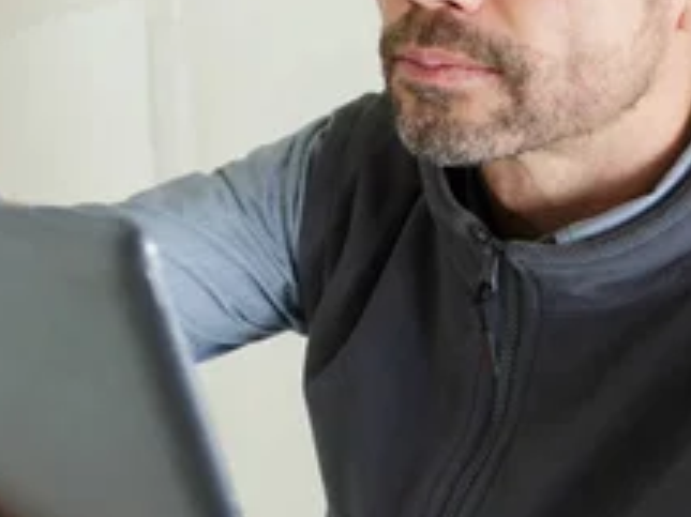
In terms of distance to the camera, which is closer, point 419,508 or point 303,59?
point 419,508

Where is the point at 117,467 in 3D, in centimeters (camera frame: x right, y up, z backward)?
(-9, -8, -49)

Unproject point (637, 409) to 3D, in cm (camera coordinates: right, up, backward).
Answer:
(19, -10, -89)

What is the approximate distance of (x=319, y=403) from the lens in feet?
3.49

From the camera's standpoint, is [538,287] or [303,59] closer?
[538,287]

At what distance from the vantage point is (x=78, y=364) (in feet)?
1.51

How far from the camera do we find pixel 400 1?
92cm

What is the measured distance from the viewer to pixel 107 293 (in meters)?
0.43

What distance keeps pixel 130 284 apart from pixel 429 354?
0.61 meters

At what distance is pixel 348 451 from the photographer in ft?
3.40

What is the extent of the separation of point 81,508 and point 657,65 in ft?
1.87

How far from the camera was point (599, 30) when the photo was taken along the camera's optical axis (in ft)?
2.90

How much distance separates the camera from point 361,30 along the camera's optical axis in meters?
1.71

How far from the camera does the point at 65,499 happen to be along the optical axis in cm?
52

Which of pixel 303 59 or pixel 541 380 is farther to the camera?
pixel 303 59

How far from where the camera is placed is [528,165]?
3.22ft

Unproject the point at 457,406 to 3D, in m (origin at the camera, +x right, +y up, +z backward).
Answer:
(0.08, -0.11, -0.98)

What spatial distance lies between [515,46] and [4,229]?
516 millimetres

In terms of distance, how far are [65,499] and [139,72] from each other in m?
1.18

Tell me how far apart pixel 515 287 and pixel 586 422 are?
10cm

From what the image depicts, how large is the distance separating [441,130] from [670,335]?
0.20 m
